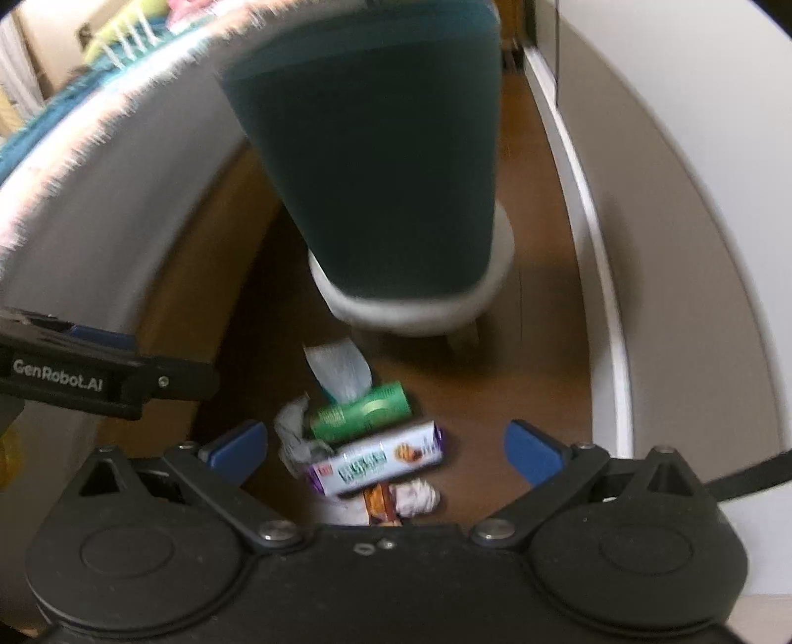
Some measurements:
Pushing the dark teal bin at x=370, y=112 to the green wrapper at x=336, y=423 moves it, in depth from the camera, farther
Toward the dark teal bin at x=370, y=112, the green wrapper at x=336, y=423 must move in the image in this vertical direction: up.
